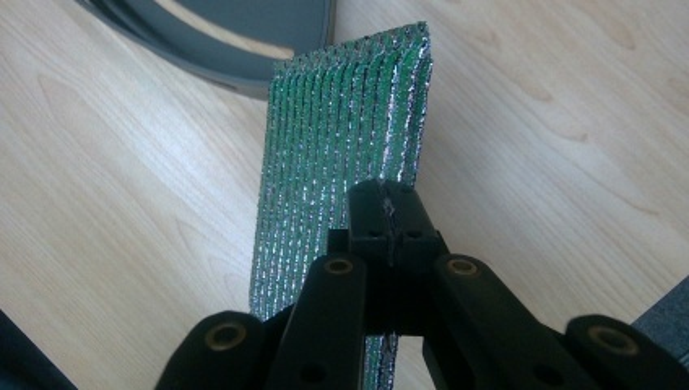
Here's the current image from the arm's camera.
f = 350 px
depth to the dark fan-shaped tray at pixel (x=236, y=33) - 21.8cm
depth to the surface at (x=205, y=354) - 5.3cm
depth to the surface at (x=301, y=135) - 15.6cm
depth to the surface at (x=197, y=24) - 21.9cm
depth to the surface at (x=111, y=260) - 22.8cm
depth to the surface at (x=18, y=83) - 22.4cm
